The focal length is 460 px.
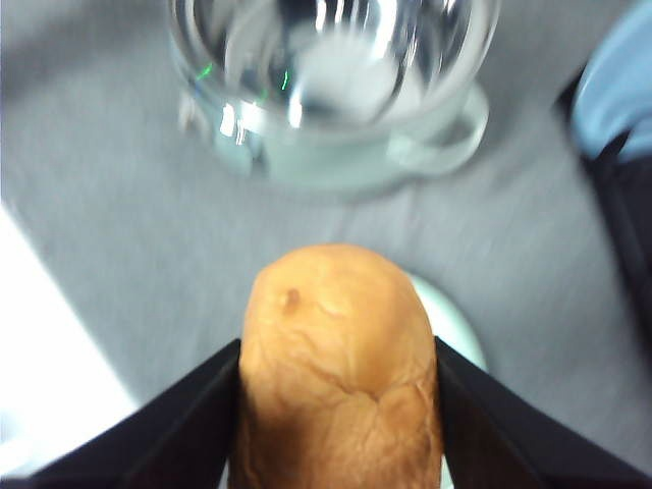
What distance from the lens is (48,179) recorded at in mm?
432

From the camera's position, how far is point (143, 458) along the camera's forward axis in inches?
2.80

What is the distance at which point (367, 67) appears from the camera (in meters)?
0.433

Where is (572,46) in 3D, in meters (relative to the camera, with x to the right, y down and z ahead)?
(0.244, -0.203, 0.477)

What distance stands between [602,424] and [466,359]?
14.39 inches

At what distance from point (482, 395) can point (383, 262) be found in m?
0.041

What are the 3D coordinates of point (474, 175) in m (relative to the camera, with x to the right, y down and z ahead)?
(0.134, -0.065, 0.443)

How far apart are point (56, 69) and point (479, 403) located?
1.708ft

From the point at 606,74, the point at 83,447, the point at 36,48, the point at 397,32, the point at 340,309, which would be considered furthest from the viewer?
the point at 36,48

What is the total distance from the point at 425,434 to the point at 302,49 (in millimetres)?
404

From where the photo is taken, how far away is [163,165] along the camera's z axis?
438mm

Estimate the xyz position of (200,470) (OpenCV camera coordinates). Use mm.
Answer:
(-26, 44, 89)

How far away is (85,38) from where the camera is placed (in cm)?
46.8

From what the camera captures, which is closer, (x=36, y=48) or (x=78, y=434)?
(x=78, y=434)

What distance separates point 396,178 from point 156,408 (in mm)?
330

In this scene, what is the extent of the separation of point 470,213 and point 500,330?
0.361 feet

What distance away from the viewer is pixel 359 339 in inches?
3.81

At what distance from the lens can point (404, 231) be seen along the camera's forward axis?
42.8cm

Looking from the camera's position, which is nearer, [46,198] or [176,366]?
[176,366]

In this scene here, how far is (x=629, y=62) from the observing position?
0.369 metres

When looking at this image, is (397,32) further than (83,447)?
Yes

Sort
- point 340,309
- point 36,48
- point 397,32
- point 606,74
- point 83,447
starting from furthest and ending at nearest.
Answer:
point 36,48, point 397,32, point 606,74, point 340,309, point 83,447

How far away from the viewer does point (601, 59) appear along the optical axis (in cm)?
34.2
